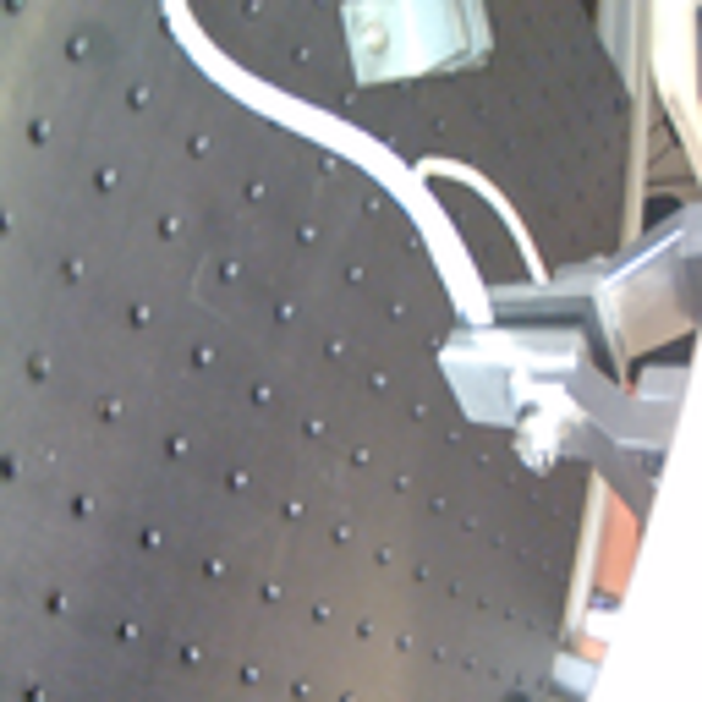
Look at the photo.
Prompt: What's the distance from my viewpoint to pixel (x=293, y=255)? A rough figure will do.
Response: The distance between the lens and pixel (x=293, y=255) is 9 inches.

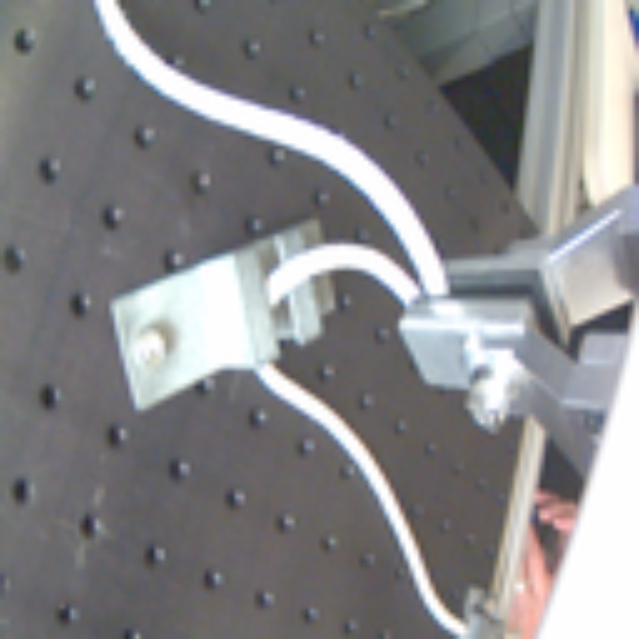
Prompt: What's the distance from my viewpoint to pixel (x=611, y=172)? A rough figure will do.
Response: The distance between the lens and pixel (x=611, y=172) is 19 inches.

